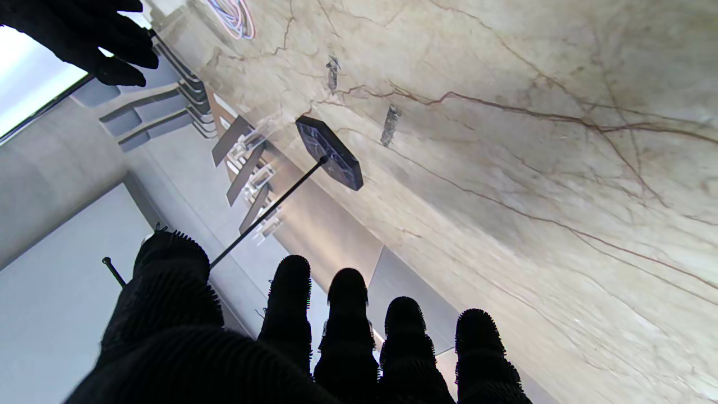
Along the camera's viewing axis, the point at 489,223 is 194 mm out.
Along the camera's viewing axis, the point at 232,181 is 671 mm out.
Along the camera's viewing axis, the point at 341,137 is 287 mm out.
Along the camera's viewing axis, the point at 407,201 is 279 mm out.
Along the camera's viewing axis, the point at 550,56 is 93 mm out.
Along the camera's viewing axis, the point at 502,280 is 244 mm out.
